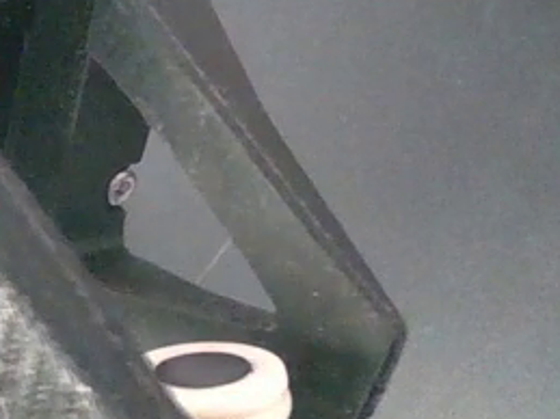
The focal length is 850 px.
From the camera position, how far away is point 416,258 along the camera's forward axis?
292 millimetres

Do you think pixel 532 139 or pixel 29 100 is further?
pixel 532 139

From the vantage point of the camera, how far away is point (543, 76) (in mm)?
282

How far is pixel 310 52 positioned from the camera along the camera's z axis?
14.08 inches

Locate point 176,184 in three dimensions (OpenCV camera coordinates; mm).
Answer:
(-49, -12, 393)

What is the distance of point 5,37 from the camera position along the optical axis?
0.406 ft

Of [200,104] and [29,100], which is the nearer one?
[200,104]

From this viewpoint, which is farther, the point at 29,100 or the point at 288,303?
the point at 29,100

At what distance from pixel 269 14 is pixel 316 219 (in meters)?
0.300

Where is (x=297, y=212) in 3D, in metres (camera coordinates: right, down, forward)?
(0.002, 0.000, 0.097)

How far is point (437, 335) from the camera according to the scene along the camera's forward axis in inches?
10.91

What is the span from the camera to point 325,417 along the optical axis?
4.00 inches

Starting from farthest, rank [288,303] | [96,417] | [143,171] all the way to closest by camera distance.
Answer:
1. [143,171]
2. [288,303]
3. [96,417]

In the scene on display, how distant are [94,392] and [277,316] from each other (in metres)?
0.040

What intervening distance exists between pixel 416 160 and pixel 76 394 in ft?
0.819

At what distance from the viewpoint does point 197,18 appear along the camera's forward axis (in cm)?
11.4

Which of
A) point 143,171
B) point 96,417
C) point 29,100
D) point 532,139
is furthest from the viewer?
point 143,171

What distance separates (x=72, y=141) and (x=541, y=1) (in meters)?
0.211

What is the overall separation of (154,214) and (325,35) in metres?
0.115

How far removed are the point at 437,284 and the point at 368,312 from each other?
194 millimetres

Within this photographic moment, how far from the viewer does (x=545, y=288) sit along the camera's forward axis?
0.259 m

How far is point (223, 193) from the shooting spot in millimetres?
104

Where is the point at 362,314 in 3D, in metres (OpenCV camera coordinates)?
(0.009, 0.012, 0.095)
